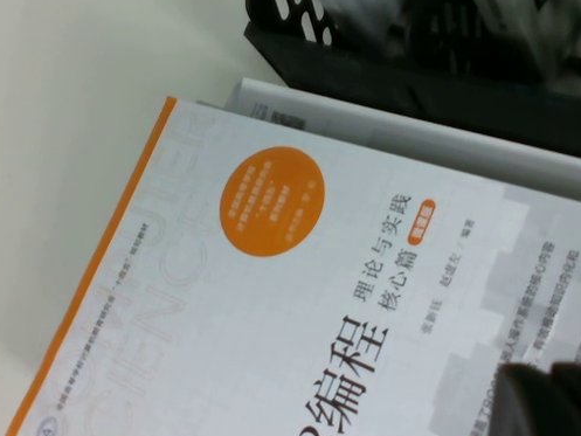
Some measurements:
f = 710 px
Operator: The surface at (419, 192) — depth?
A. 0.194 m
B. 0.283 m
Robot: B.
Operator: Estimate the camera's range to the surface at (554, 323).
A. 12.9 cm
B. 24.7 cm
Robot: B.
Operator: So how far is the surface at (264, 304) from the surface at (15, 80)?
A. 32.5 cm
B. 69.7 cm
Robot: A.
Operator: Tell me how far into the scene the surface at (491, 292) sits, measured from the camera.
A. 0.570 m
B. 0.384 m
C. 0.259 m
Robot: C.
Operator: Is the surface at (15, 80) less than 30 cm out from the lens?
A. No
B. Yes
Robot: A.
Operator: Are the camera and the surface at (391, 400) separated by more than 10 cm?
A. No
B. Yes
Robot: B.
